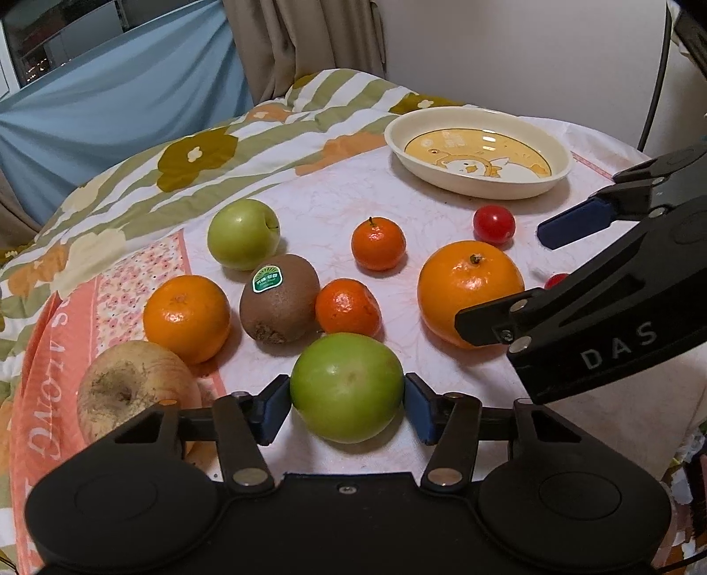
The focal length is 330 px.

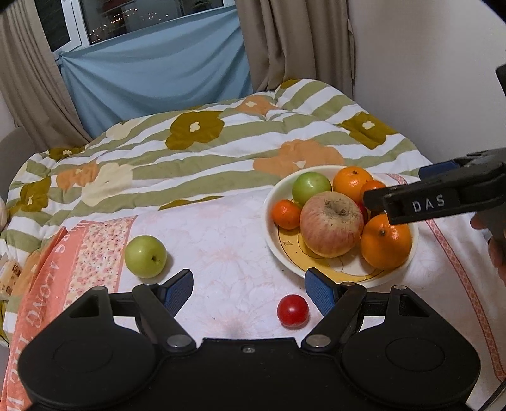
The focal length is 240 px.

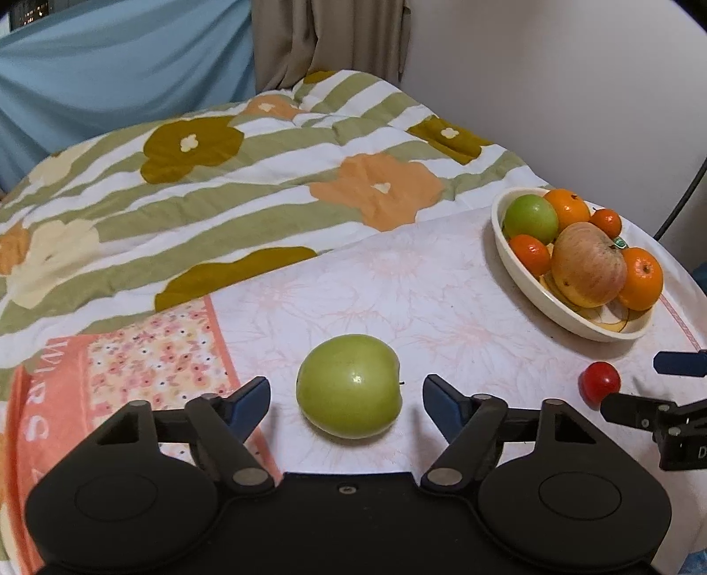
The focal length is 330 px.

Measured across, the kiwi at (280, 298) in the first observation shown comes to 4 cm.
